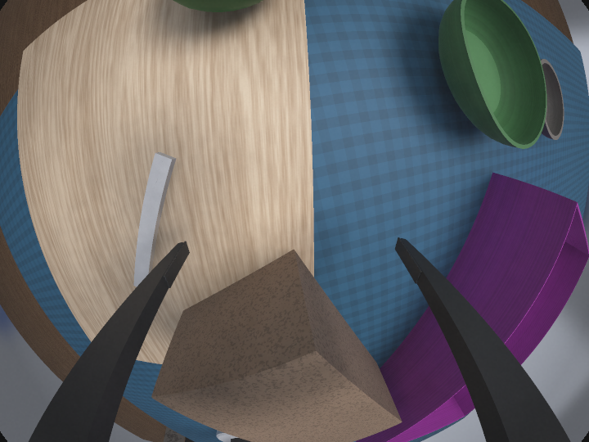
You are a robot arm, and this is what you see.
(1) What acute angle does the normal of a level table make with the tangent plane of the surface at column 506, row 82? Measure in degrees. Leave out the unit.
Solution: 45
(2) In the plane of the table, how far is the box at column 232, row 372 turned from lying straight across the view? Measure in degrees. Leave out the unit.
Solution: 59
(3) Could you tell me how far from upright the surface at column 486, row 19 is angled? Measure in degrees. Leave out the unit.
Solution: 27
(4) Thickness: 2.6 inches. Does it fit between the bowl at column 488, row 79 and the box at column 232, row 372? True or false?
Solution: true
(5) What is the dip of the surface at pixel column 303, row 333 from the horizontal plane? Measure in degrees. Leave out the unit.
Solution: 90
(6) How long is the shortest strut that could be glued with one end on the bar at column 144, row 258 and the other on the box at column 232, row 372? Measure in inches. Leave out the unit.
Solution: 1.2
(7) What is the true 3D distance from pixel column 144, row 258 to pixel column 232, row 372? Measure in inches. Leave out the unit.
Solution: 3.6
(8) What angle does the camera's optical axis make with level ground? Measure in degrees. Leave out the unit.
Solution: 69
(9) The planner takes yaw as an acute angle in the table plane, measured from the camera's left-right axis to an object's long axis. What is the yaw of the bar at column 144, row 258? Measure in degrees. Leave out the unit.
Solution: 65
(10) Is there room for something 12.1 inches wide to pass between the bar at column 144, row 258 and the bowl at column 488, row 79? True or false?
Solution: false
